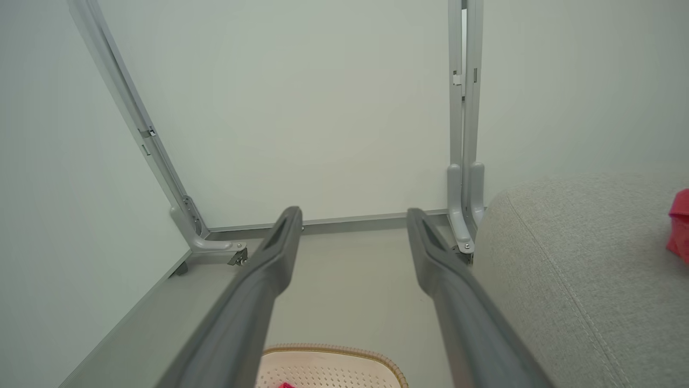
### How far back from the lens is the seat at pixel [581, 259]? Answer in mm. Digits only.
280

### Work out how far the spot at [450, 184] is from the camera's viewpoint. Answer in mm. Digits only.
810

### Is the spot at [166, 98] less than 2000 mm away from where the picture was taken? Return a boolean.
True

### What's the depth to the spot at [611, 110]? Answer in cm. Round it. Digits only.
65

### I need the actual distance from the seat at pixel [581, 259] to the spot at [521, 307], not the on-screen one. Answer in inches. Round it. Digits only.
3

